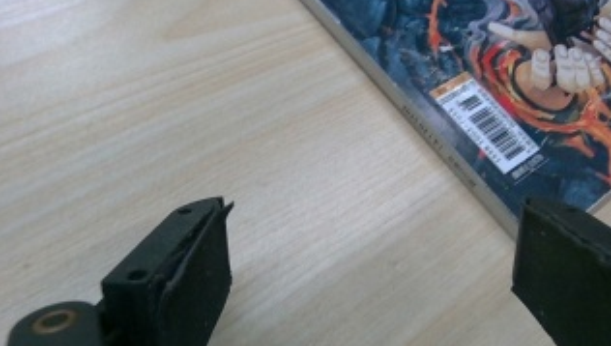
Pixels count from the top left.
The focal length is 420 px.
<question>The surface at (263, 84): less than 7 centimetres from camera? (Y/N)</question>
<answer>N.</answer>
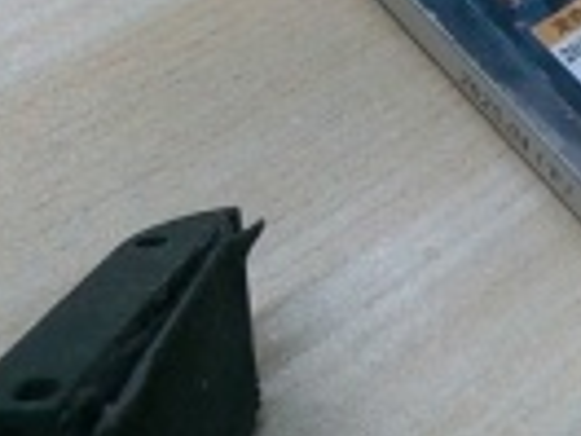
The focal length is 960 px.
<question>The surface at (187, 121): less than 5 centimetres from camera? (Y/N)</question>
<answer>N.</answer>
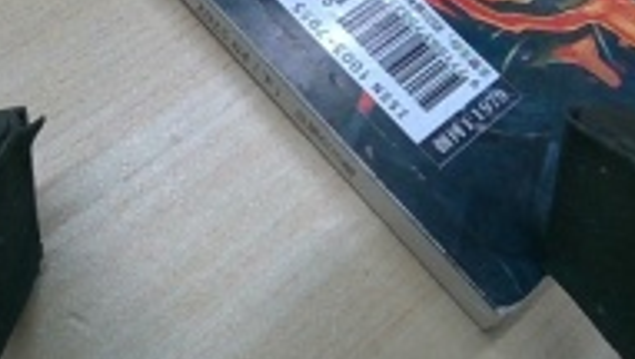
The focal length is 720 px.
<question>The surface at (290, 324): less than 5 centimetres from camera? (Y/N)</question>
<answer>N.</answer>
